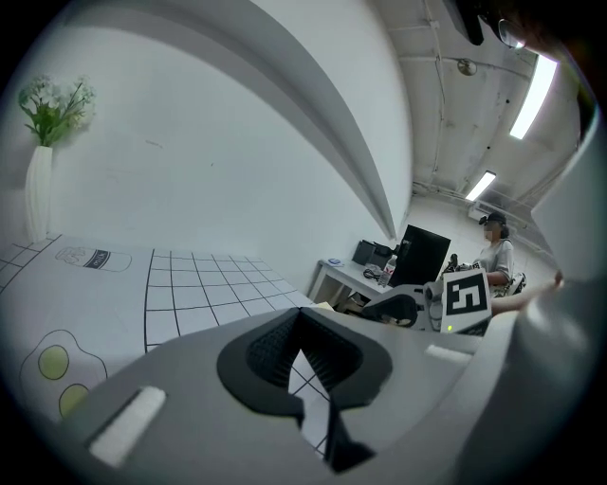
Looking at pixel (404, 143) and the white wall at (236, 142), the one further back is pixel (404, 143).
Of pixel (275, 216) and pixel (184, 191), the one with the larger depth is pixel (275, 216).
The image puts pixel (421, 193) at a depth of 3.393 metres.
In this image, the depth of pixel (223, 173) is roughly 0.387 metres.
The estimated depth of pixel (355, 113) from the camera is 0.476 metres.
